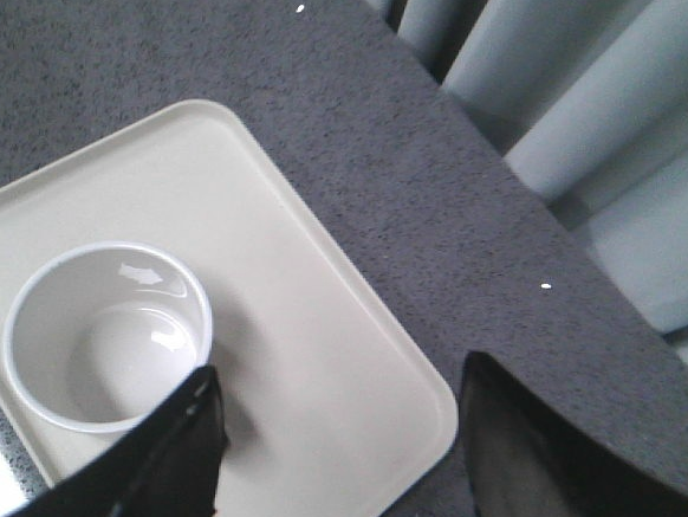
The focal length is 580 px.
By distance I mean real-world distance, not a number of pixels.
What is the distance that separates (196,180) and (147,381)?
14.4 cm

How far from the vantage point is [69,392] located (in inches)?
13.29

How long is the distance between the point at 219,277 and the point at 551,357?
0.783 feet

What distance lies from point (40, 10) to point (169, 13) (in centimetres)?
9.5

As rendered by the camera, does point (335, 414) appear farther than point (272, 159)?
No

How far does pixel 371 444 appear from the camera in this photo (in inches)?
14.43

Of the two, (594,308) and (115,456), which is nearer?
(115,456)

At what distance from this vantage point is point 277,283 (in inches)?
15.53

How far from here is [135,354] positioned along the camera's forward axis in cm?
35.8

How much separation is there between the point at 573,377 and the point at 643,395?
53 mm

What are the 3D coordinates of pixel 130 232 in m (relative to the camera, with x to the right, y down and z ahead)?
(-0.143, -0.017, 0.389)

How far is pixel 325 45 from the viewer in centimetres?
48.4

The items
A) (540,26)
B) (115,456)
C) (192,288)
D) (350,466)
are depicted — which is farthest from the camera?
(540,26)

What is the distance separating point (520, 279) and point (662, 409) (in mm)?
131

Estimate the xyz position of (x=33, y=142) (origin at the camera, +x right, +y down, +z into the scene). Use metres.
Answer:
(-0.215, -0.080, 0.402)

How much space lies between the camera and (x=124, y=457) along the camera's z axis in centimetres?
8.0

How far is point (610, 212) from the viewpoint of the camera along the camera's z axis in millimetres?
436

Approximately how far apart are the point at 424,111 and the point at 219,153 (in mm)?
174

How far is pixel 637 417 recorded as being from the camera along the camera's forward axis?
0.41m

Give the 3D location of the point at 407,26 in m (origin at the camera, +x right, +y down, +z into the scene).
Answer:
(0.053, -0.195, 0.487)

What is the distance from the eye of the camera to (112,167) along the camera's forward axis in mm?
405

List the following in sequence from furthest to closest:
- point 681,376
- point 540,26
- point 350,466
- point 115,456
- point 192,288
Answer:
point 681,376, point 540,26, point 350,466, point 192,288, point 115,456

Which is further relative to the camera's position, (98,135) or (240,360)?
(98,135)
